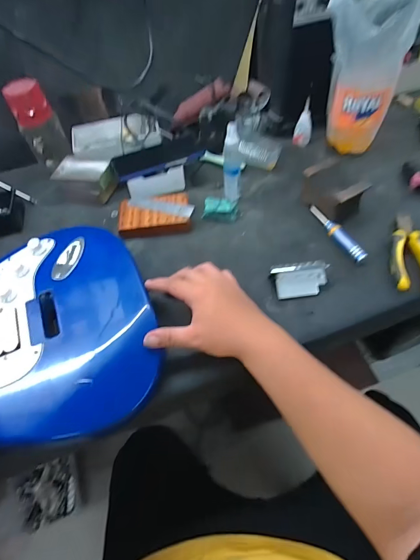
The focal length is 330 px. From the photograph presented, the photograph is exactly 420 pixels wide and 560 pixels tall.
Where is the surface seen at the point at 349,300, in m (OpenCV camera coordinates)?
(0.199, 0.030, 0.467)

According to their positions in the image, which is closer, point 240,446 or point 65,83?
point 65,83

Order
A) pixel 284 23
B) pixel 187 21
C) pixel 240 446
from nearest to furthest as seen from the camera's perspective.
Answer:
1. pixel 284 23
2. pixel 187 21
3. pixel 240 446

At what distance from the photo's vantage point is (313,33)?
21.66 inches

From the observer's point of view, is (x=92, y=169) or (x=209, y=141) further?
(x=209, y=141)

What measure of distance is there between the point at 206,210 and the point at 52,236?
0.254 metres

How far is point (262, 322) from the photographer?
401 mm

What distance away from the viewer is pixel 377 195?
0.592 metres

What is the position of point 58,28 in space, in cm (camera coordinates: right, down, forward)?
(-26.3, -43.5, 56.6)

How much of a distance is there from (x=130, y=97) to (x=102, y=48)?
9.1 cm

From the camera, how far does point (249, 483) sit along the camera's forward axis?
984mm

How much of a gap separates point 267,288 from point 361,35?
41.5 cm

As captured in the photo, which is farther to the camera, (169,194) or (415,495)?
(169,194)

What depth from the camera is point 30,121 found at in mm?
598

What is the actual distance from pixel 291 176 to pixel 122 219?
334mm

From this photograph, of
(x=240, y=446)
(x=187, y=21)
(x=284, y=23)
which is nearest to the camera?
(x=284, y=23)

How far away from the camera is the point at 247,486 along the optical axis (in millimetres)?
984

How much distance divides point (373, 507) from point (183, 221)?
1.479 feet

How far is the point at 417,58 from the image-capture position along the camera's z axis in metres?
0.739

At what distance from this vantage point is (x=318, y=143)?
0.700 m

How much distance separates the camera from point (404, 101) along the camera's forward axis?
2.486ft

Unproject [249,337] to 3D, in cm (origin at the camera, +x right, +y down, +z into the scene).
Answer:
(4.7, 6.9, 39.5)

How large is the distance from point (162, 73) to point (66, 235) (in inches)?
16.02
